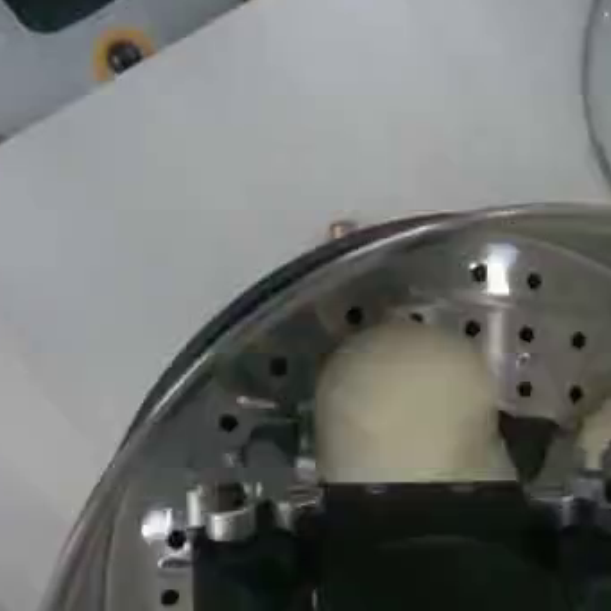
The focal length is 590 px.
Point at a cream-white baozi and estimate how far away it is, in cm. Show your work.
Pixel: (405, 400)
Edge pixels: (317, 403), (494, 397)
Span in pixels = √((494 - 317)² + (403 - 397)²) = 177 px
Real span ≈ 6.2 cm
Depth = focal length · real span / span in pixels = 590 · 6.2 / 177 = 20.7 cm
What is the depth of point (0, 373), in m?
0.34
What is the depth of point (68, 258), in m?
0.34
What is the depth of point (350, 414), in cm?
19.6
